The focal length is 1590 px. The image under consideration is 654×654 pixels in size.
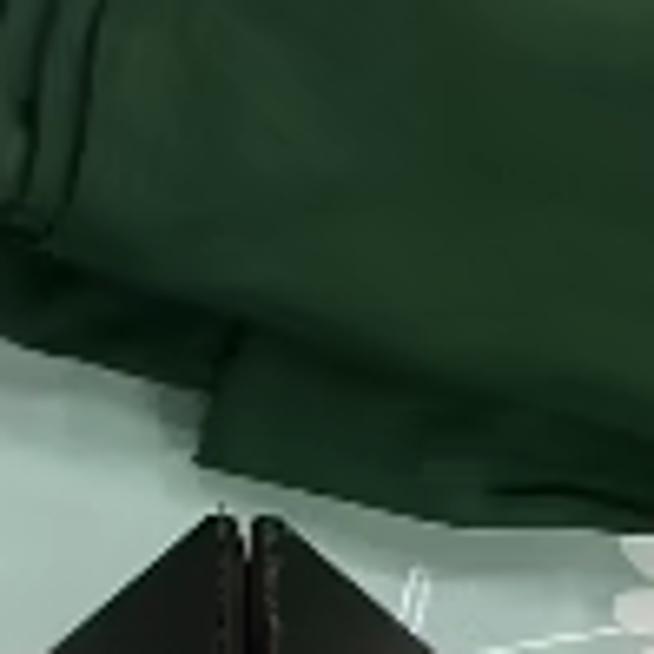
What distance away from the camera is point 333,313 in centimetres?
36.4

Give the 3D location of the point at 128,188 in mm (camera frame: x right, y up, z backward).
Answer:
(-42, 29, -335)

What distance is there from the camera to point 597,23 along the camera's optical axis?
0.41 meters

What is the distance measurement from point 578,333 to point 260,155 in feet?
0.32

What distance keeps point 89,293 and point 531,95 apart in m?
0.12

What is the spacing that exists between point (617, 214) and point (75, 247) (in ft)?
0.49

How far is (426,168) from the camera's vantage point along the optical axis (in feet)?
1.25

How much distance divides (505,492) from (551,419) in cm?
2.3

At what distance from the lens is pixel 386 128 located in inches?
14.78

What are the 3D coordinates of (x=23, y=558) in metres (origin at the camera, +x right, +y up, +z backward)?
(-0.070, -0.053, -0.363)

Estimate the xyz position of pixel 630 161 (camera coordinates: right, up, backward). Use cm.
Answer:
(7.9, 4.3, -41.6)

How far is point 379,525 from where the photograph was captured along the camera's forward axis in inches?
16.48

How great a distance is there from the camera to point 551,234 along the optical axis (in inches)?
15.73

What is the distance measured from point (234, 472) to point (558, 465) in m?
0.10

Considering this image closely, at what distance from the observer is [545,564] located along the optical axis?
1.465 ft

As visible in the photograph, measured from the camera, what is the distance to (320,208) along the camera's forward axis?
1.187 feet

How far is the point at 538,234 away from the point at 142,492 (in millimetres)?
117

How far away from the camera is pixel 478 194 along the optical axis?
389 millimetres
